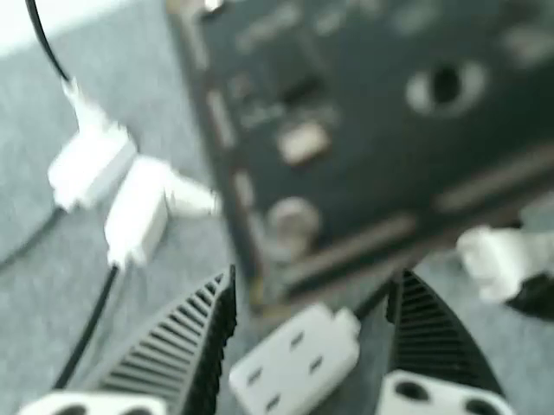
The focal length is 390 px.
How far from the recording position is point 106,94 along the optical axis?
0.975 ft

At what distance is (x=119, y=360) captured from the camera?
0.083 m

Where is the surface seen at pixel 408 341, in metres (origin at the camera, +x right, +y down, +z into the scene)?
(0.030, 0.030, 0.088)

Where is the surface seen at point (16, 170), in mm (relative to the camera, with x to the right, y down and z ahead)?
(-176, -26, 267)

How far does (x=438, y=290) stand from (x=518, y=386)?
0.048 m

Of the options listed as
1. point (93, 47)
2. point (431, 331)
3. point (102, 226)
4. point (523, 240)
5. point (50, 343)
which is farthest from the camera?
point (93, 47)

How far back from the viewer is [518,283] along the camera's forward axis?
133 millimetres

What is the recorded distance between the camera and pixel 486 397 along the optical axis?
0.070 meters

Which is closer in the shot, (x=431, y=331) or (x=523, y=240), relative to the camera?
(x=431, y=331)

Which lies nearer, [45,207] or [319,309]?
[319,309]

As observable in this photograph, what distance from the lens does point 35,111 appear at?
0.298 m

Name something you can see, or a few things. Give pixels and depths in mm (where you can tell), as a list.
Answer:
- blurred dark circuit board (363, 130)
- white outlet socket (293, 361): 158 mm

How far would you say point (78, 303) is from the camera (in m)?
0.206

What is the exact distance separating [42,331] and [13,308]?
26 millimetres

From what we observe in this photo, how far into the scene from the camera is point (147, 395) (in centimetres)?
7.5

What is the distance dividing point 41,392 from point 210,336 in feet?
0.462

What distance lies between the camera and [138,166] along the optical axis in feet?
0.695

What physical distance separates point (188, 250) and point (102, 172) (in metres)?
0.076
